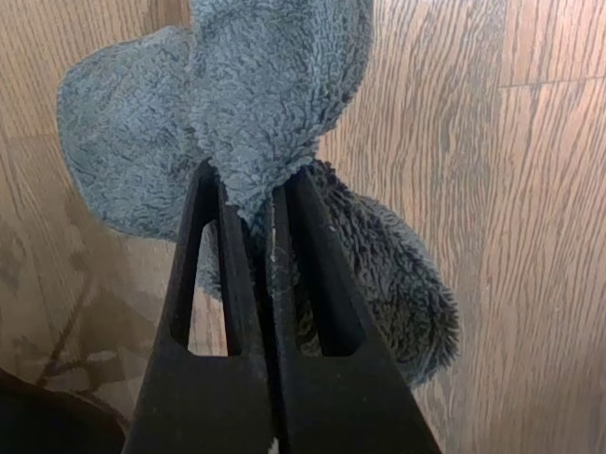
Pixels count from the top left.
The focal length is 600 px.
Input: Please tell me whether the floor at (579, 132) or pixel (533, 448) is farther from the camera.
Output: My answer is pixel (533, 448).
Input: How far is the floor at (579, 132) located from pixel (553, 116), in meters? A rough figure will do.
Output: They're about 0.03 m apart.
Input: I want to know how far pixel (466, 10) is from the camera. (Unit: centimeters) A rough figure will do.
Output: It's 45 cm away.
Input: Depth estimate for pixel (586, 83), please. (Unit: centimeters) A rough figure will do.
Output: The depth is 49 cm.
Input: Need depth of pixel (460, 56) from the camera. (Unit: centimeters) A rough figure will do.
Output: Depth: 47 cm.
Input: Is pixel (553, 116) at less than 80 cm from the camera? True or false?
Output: true
